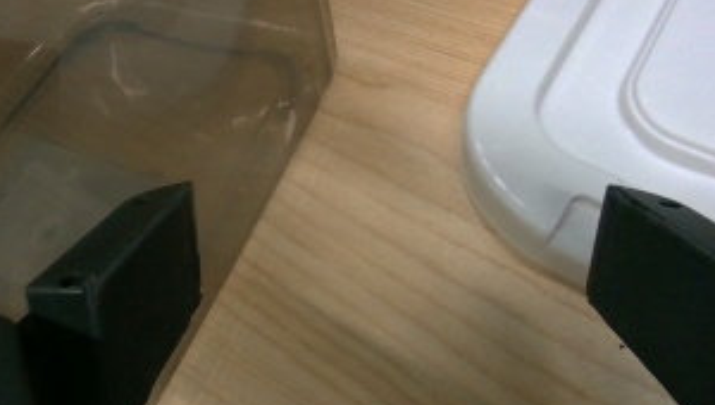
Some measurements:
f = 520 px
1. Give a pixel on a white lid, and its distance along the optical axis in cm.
[697, 58], 14.4 centimetres
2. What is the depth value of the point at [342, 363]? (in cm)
12.6 centimetres
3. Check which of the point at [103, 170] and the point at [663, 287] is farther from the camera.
the point at [103, 170]
